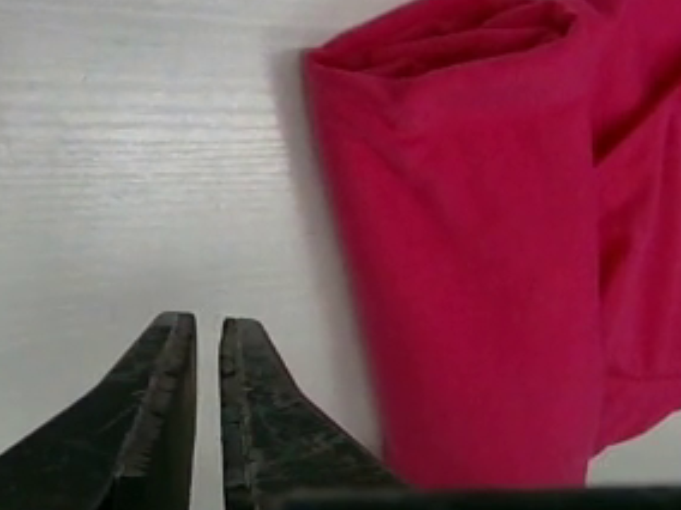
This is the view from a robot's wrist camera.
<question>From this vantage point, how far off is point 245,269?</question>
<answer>~273 mm</answer>
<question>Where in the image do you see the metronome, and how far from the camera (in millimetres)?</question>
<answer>not found</answer>
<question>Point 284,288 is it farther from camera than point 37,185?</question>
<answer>yes</answer>
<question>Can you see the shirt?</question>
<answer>yes</answer>
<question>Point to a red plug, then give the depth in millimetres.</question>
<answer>not in frame</answer>
